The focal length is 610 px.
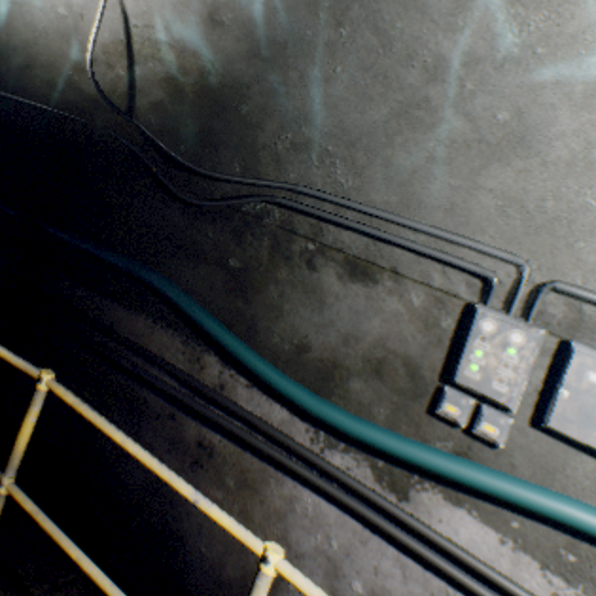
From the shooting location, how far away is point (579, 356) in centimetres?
296

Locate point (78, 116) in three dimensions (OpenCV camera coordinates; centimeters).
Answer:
(-156, -128, 397)

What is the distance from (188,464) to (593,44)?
314 centimetres

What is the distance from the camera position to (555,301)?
3.09 m

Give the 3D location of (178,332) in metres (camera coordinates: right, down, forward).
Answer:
(-0.80, 0.21, 4.02)

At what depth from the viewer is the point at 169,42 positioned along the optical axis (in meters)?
3.44

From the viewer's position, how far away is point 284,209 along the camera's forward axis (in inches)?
144

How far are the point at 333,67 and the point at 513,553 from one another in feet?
7.97

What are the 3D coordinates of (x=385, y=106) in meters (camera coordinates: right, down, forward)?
(0.43, -0.98, 3.10)

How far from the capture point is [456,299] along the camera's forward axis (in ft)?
10.9

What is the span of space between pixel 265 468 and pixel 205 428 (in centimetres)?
45

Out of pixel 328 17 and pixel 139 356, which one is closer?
pixel 328 17

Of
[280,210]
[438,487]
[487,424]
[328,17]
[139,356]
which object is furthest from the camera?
[139,356]

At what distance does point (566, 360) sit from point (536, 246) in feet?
1.64

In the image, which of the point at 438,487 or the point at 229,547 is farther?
the point at 229,547

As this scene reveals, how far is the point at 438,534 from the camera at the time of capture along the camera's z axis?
131 inches

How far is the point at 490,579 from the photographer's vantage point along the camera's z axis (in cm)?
322

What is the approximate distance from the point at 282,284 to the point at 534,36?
1.88 meters

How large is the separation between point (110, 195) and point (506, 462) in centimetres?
276

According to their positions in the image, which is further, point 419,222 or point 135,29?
point 135,29

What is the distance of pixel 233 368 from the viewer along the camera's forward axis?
3911 mm

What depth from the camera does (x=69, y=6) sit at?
355cm

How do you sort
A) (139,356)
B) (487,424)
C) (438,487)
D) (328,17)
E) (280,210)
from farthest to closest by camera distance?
(139,356) > (280,210) > (438,487) > (487,424) > (328,17)
